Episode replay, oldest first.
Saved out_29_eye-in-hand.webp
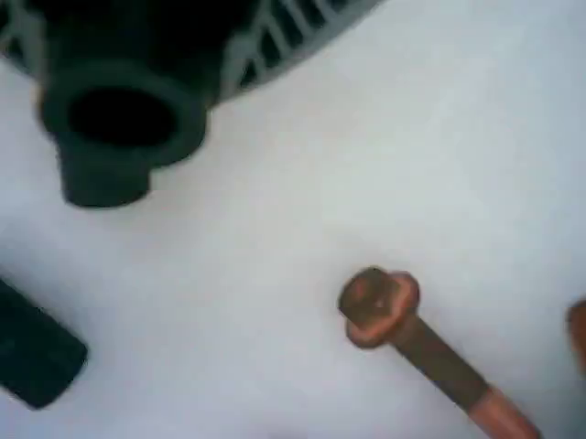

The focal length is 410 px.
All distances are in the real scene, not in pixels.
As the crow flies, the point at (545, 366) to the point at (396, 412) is 66 millimeters.
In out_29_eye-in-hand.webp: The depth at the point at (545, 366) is 175 millimeters.
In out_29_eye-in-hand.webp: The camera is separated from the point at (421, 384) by 175 millimeters.
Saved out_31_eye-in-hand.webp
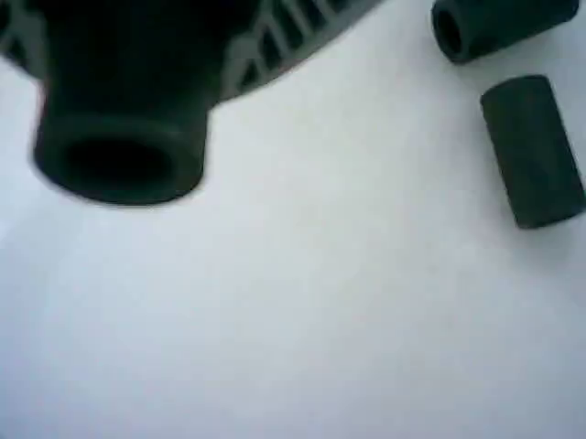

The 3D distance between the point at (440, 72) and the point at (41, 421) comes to 311 millimeters.
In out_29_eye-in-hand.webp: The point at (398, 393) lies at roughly 174 millimeters from the camera.
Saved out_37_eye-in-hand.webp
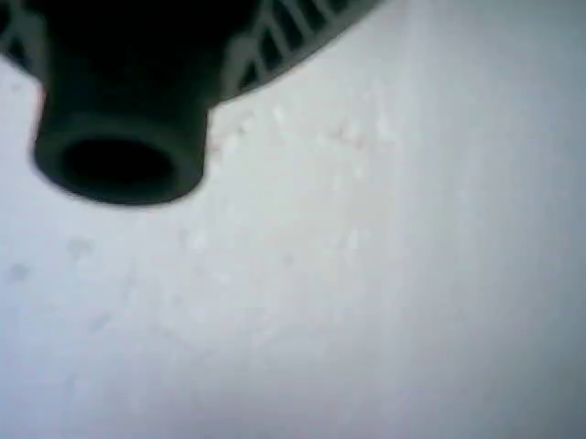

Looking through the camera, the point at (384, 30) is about 191 millimeters away.
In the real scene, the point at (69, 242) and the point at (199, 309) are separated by 75 millimeters, point to point.
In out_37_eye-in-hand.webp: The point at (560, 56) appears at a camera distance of 194 millimeters.
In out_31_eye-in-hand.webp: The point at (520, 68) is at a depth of 233 millimeters.
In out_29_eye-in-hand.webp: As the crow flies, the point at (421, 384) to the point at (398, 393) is 10 millimeters.
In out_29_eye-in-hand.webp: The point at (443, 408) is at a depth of 171 millimeters.
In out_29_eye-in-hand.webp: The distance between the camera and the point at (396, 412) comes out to 171 millimeters.
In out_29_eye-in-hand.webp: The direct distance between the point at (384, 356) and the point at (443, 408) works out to 30 millimeters.
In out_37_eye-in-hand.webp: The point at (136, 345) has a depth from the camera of 232 millimeters.
